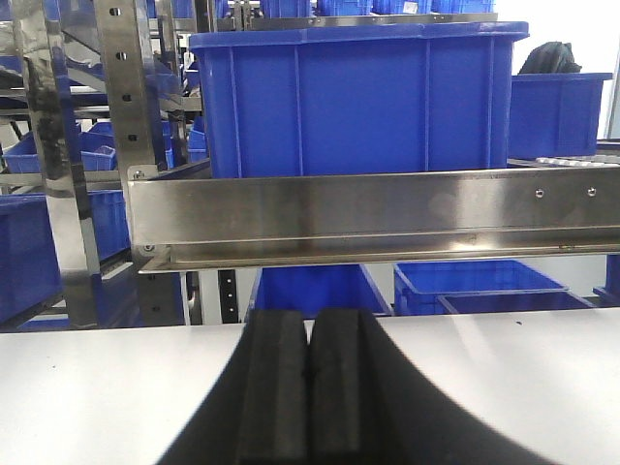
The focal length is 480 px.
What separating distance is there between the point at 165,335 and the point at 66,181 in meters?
0.228

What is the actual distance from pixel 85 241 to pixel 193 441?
62.1 centimetres

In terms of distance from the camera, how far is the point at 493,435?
0.227 feet

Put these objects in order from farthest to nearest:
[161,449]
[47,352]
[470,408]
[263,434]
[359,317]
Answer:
[47,352]
[470,408]
[161,449]
[359,317]
[263,434]

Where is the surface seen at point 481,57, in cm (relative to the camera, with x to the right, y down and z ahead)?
(18.8, -16.9, 51.5)

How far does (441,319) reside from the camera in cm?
58.0

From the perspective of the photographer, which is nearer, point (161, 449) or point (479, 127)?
point (161, 449)

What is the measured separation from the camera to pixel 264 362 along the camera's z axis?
88 mm

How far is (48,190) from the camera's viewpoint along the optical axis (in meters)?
0.601

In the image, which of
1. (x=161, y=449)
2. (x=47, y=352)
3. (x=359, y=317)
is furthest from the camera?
(x=47, y=352)

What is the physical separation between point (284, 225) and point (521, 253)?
0.933 feet

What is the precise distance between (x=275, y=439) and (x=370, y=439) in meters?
0.015

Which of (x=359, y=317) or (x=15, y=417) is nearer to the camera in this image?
(x=359, y=317)

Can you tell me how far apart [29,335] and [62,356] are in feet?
0.255

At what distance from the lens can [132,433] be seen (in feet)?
1.320

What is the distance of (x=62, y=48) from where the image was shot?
0.576 metres

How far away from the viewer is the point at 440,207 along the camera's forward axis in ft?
1.770

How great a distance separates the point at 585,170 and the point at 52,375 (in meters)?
0.605

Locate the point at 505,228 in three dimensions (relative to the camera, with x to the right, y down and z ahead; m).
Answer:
(0.228, 0.014, 0.551)

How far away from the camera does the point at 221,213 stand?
1.697ft

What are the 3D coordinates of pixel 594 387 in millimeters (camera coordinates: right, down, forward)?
(270, 162, 452)

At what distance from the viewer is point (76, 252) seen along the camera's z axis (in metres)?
0.626
